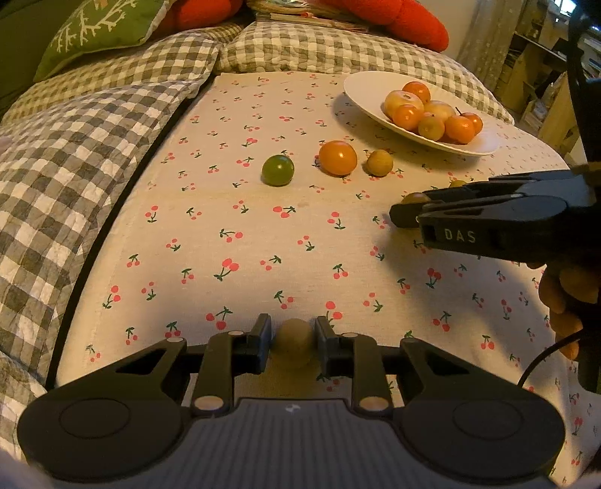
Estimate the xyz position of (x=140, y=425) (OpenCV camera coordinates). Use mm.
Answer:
(-33, 37, 47)

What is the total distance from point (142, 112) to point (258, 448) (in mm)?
313

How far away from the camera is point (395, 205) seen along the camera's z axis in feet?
0.66

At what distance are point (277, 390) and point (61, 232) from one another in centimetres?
18.8

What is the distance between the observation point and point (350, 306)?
178 millimetres

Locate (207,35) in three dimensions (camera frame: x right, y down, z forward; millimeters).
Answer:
(-158, -414, 382)

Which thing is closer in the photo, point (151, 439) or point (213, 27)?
point (151, 439)

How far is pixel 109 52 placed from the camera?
0.34 m

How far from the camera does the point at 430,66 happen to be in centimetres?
38.4

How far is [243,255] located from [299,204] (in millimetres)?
66

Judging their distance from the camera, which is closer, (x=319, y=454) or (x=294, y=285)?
(x=319, y=454)

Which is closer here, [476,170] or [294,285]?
[294,285]

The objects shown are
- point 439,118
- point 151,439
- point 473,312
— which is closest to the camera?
point 151,439

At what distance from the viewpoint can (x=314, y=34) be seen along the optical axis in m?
0.37

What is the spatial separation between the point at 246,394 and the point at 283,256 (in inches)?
3.79

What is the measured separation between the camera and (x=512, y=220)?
3.72 inches

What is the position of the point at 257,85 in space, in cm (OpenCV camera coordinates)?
(-5.3, -26.1, 36.6)

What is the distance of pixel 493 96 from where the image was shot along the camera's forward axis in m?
0.40

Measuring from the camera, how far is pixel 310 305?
0.581 feet

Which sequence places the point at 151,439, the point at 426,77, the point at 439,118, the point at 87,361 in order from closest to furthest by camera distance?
the point at 151,439 → the point at 87,361 → the point at 439,118 → the point at 426,77

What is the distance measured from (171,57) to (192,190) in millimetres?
269

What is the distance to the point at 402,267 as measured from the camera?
19.7 cm

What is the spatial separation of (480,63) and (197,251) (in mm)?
2537
